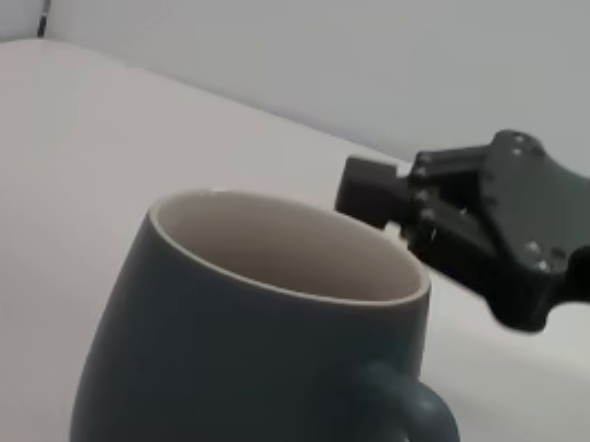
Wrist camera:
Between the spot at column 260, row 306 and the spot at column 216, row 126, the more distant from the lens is the spot at column 216, row 126.
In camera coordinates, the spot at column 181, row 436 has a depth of 353 millimetres.
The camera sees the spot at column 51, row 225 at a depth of 590 millimetres.
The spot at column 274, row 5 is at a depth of 863 millimetres.
